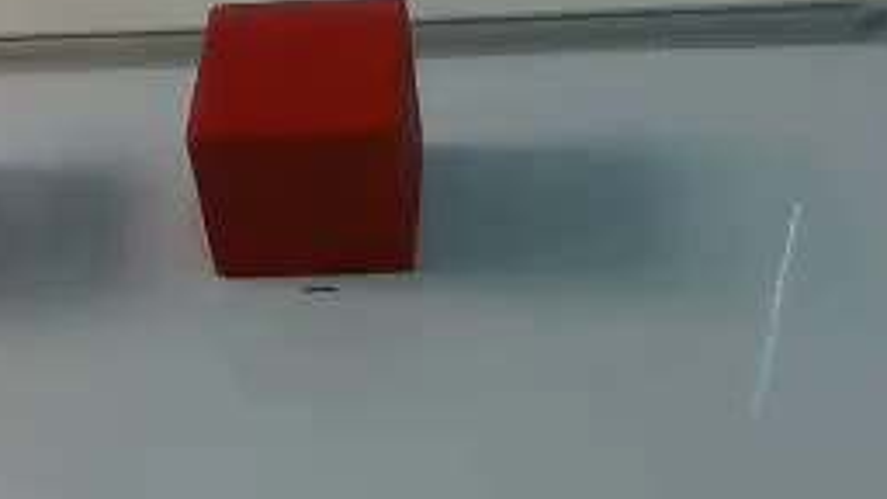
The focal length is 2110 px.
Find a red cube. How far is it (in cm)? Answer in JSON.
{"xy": [303, 136], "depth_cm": 48.7}
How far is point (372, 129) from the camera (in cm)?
48.5
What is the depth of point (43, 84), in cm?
58.8
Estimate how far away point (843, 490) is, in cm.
46.4
